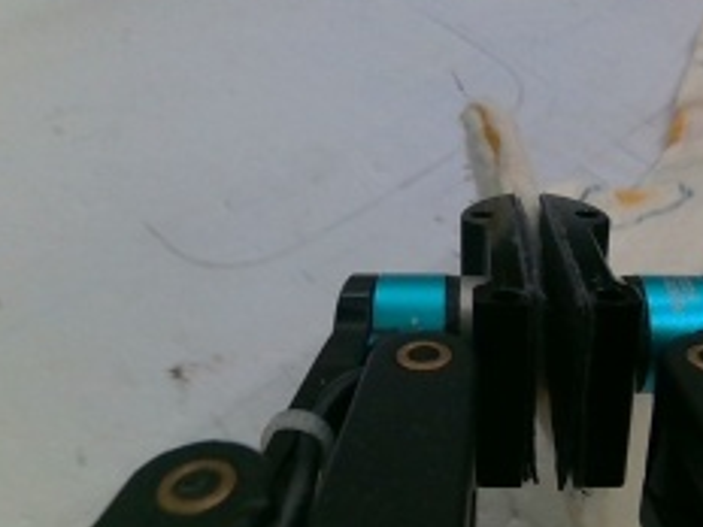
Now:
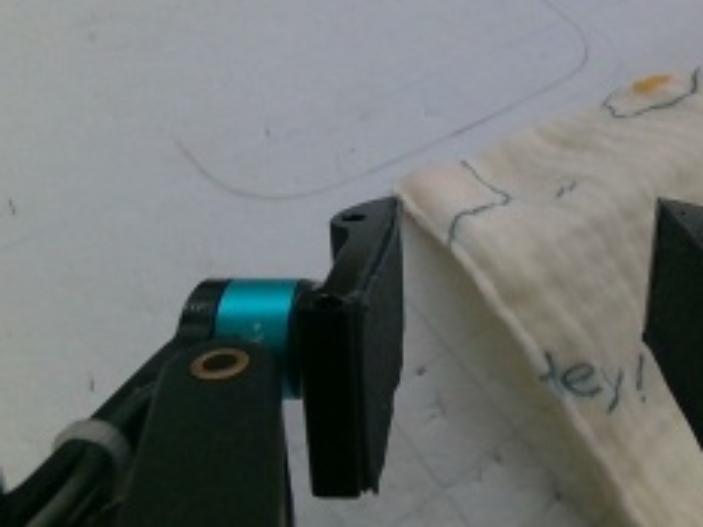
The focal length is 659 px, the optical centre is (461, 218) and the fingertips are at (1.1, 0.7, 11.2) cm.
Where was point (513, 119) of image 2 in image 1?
[455, 166]
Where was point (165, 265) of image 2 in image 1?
[141, 340]
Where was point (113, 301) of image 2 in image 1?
[96, 379]
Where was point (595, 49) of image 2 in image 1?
[529, 90]
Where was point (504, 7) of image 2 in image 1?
[442, 58]
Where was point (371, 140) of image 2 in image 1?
[324, 201]
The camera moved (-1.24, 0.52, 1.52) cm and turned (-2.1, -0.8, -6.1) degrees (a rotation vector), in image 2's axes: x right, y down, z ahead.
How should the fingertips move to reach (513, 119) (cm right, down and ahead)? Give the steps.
Match in image 1: (455, 166)
Lens distortion: small
Without the rotation = (455, 166) rotated by (2.1, 0.8, 6.1) degrees = (471, 142)
Shift in x = 471 - 513 = -42 px
Pixels from centre = 471 - 461 = 10 px
Depth = (focal length * move right - pixels from centre * move ahead) / shift = (659 * (-1.24) - 10 * 1.52) / (-42) = (-817.16 - 15.2) / (-42) = -832.36 / (-42) = 19.8 cm
Right of the camera = (x - centre x) * depth / focal length = (513 - 461) * 19.8 / 659 = 1.6 cm
Down from the camera = (y - centre y) * depth / focal length = (119 - 218) * 19.8 / 659 = -3.0 cm
Offset = (right, down, depth) - fingertips = (1.6, -3.0, 19.8) - (1.1, 0.7, 11.2) = (0.5, -3.7, 8.6) cm
If I closed now, would that point be between the fingertips? no
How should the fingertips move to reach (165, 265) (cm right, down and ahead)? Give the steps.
Match in image 1: (141, 340)
Lens distortion: small
Without the rotation = (141, 340) rotated by (2.1, 0.8, 6.1) degrees = (144, 281)
Shift in x = 144 - 165 = -21 px
Pixels from centre = 144 - 461 = -317 px
Depth = (focal length * move right - pixels from centre * move ahead) / shift = (659 * (-1.24) - (-317) * 1.52) / (-21) = (-817.16 - (-481.84)) / (-21) = -335.32 / (-21) = 16.0 cm
Right of the camera = (x - centre x) * depth / focal length = (165 - 461) * 16.0 / 659 = -7.2 cm
Down from the camera = (y - centre y) * depth / focal length = (265 - 218) * 16.0 / 659 = 1.1 cm
Offset = (right, down, depth) - fingertips = (-7.2, 1.1, 16.0) - (1.1, 0.7, 11.2) = (-8.3, 0.4, 4.8) cm
If I closed now, would that point be between the fingertips? no
